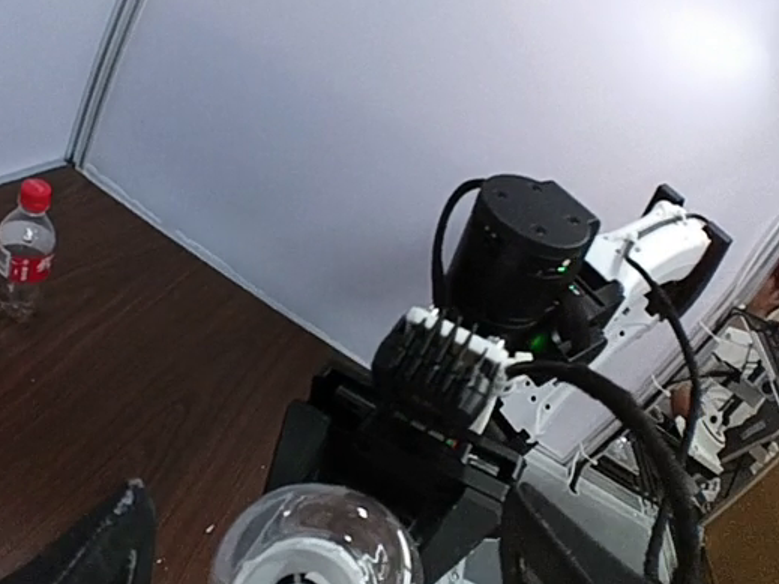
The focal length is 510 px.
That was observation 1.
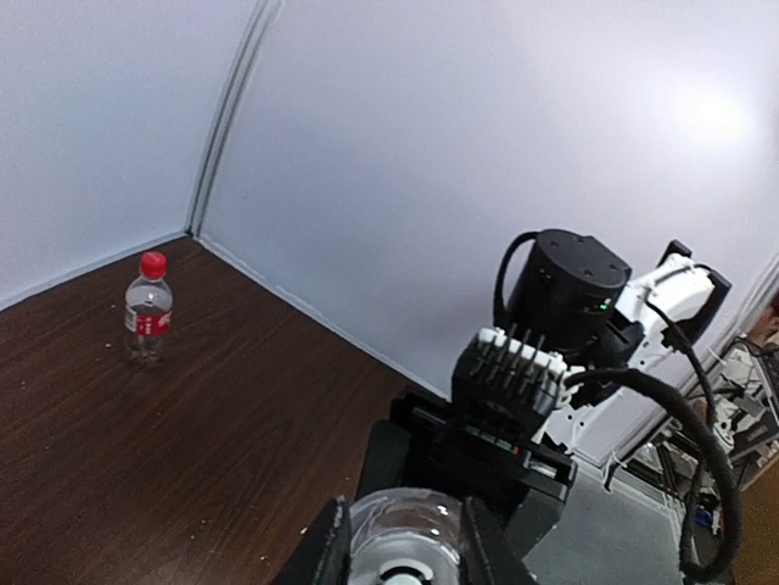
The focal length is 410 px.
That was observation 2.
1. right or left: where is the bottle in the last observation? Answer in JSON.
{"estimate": "left"}
